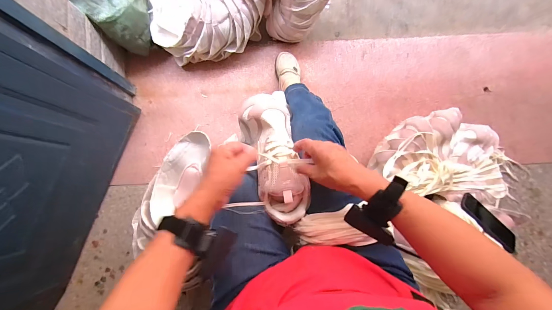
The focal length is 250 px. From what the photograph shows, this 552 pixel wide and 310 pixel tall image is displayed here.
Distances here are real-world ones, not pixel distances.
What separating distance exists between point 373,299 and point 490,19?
1256 millimetres

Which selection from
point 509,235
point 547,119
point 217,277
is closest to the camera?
point 217,277

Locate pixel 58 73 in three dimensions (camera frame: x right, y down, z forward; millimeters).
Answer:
(-521, -197, 606)

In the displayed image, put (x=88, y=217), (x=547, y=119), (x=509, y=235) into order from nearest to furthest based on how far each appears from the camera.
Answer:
1. (x=509, y=235)
2. (x=88, y=217)
3. (x=547, y=119)

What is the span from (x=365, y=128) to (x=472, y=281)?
0.696 metres

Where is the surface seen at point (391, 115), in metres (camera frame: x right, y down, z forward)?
(0.429, -0.147, 0.936)

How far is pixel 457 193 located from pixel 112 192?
1.123 metres

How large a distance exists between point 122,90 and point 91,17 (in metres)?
0.220

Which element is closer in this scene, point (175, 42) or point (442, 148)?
point (442, 148)

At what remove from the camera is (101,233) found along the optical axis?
85.9 centimetres

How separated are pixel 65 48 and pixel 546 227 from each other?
1.585 metres

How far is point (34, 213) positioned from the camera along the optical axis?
0.616 meters

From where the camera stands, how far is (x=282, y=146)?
0.472m

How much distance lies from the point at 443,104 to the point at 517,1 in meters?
0.570

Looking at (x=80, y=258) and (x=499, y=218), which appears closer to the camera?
(x=499, y=218)

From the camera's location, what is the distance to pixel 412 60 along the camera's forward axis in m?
0.969

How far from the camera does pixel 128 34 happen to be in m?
0.809

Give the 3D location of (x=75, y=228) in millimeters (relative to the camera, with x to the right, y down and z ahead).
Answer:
(-623, 228, 785)

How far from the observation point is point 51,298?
0.755 meters

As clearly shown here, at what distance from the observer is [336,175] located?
37.0 centimetres

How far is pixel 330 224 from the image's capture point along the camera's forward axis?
1.440 feet

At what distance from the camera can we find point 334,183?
374 millimetres

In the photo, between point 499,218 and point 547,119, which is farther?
point 547,119
